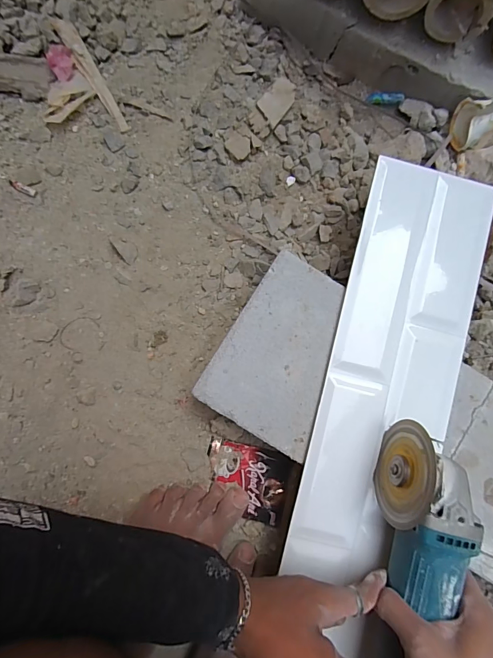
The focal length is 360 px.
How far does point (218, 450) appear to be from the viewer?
46.2 centimetres

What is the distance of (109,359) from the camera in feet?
1.471

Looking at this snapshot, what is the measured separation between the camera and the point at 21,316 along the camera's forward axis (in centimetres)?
42.1

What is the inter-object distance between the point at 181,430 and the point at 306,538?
0.190 meters

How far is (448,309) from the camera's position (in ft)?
1.348

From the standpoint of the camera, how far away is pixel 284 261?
0.411m

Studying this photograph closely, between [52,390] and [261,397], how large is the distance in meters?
0.250

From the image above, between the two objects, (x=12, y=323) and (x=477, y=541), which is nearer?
(x=477, y=541)

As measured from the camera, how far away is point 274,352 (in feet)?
1.333

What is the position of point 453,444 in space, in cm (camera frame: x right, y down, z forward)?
(23.9, 13.3, 41.3)

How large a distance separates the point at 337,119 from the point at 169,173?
0.270 meters

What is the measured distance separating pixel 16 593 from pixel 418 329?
16.24 inches

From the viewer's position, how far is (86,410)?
44.1 centimetres

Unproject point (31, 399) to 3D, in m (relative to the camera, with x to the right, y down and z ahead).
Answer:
(-0.251, 0.082, 0.418)

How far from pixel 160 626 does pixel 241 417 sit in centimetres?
19.6

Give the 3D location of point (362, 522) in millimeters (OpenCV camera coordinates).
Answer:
(129, 214, 399)

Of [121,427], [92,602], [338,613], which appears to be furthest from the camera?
[121,427]

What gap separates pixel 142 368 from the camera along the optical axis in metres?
0.454

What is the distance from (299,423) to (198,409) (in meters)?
0.136

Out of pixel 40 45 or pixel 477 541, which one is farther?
pixel 40 45

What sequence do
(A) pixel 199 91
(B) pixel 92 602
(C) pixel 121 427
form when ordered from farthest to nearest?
(A) pixel 199 91
(C) pixel 121 427
(B) pixel 92 602

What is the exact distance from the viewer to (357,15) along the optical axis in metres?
0.468

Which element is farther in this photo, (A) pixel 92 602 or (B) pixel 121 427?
(B) pixel 121 427
